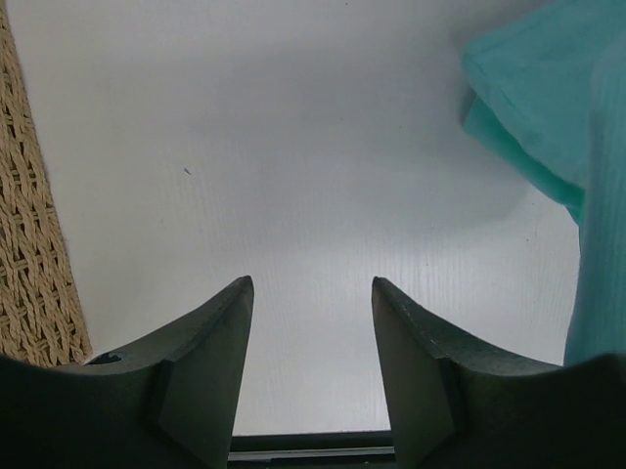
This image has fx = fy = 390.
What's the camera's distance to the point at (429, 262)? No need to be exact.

Seen from the camera, the point at (429, 262) lies at a depth of 34 centimeters.

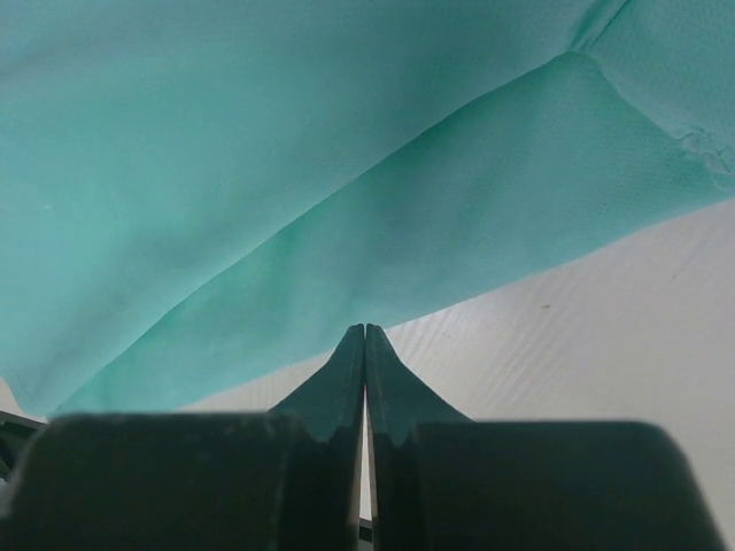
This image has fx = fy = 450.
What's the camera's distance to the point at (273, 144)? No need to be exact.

Seen from the camera, the point at (273, 144) lies at a depth of 16 centimeters.

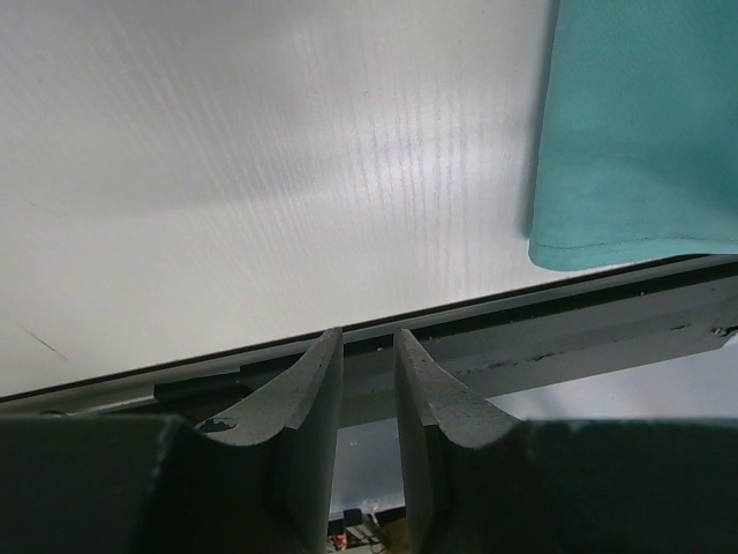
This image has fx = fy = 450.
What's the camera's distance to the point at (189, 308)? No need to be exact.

Seen from the camera, the point at (189, 308) lies at a depth of 25 centimeters.

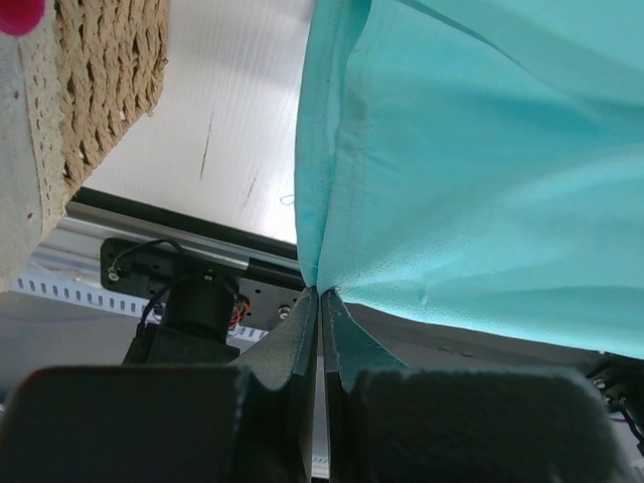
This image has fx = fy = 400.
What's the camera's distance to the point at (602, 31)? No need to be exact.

Seen from the camera, the point at (602, 31) lies at a depth of 23 centimeters.

